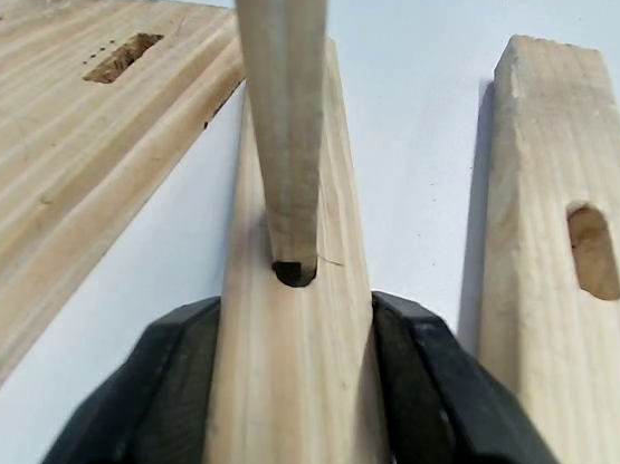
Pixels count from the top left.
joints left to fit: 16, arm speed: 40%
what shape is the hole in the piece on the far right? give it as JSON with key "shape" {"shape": "rounded oblong slot"}
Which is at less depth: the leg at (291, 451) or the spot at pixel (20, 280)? the leg at (291, 451)
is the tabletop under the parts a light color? yes, it's whitish
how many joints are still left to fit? There are 16 joints left to fit.
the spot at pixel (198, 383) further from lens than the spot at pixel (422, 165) nope
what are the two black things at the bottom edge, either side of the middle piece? the gripper's fingers
